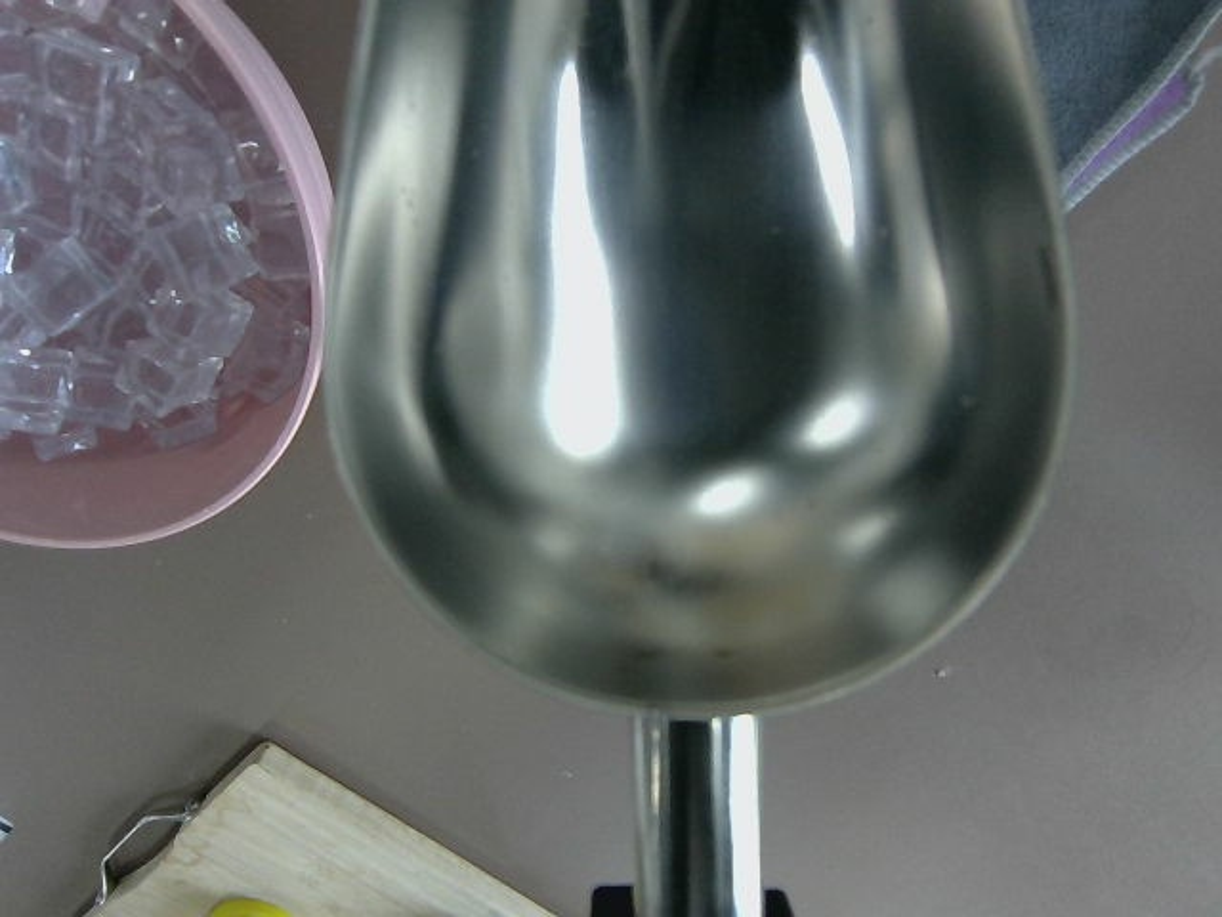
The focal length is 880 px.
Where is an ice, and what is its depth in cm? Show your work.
Pixel: (31, 373)
Endpoints: (36, 348), (36, 432)
Apparent span = 432 - 348 = 84 px
True span ≈ 3.0 cm
Distance = focal length × true span / apparent span = 880 × 3.0 / 84 = 31.4 cm
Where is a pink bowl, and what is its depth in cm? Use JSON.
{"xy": [117, 495], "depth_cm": 30.5}
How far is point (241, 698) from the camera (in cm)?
45.1
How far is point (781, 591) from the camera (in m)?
0.11
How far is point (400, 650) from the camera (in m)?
0.43
